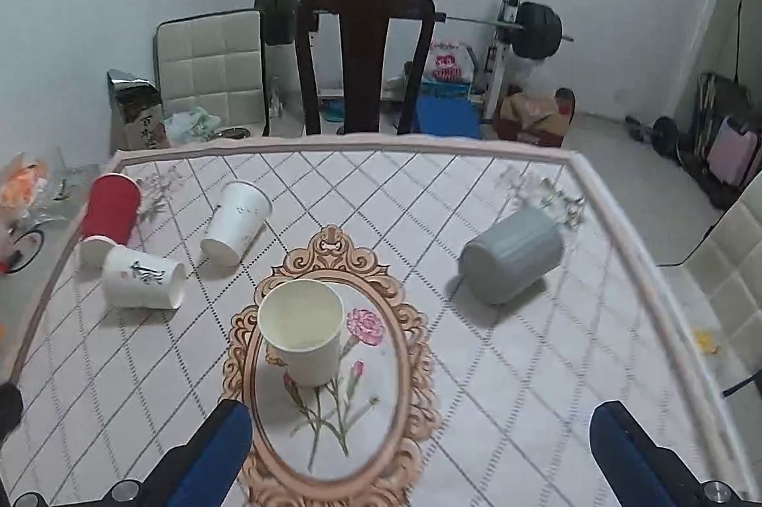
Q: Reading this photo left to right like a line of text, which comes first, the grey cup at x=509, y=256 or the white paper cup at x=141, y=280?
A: The white paper cup
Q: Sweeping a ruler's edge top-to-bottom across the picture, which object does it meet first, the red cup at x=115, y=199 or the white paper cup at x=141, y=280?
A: The red cup
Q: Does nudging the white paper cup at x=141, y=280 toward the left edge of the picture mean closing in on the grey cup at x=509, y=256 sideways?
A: No
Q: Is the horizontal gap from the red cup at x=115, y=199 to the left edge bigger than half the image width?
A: No
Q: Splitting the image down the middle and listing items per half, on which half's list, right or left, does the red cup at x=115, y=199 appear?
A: Left
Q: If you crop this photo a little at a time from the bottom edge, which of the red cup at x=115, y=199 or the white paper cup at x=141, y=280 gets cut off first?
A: The white paper cup
